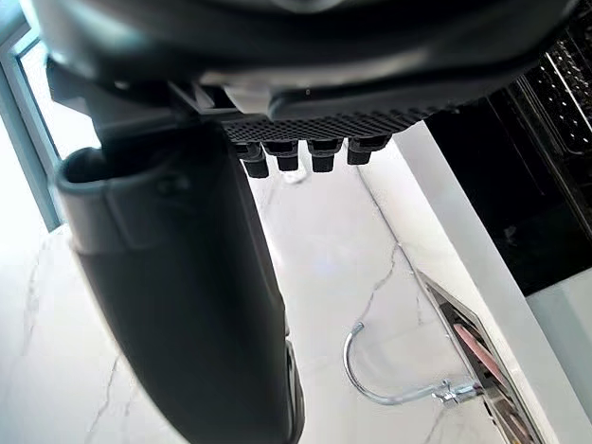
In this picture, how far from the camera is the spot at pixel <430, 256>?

About 53.0 cm

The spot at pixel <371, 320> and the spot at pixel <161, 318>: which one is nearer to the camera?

The spot at pixel <161, 318>

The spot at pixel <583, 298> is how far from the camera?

About 34.1 cm

